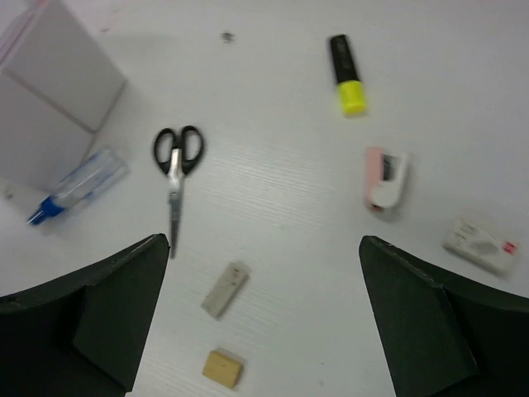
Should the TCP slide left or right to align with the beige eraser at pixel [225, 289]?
left
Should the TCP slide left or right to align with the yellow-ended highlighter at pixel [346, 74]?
right
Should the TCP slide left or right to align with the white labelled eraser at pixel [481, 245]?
right
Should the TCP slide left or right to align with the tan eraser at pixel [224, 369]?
left
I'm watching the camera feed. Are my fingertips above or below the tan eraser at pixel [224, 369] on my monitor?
above
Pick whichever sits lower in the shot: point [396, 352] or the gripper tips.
point [396, 352]
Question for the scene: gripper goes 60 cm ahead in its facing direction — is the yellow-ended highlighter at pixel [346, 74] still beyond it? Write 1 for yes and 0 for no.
0
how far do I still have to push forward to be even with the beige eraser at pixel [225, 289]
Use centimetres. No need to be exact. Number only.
6
